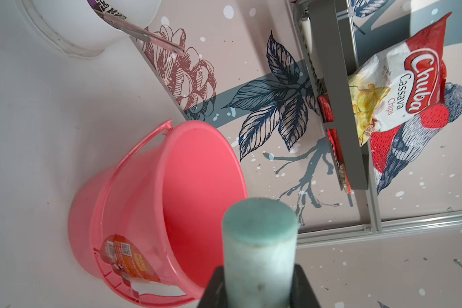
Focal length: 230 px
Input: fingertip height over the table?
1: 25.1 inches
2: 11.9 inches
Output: 2
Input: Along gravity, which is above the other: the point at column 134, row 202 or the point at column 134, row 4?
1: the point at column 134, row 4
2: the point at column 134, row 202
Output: 2
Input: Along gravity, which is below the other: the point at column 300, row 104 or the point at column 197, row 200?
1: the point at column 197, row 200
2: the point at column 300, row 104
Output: 1
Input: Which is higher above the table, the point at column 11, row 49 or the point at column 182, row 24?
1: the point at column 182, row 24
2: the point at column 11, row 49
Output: 1
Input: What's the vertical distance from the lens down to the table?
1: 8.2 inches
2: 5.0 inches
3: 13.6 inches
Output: 3
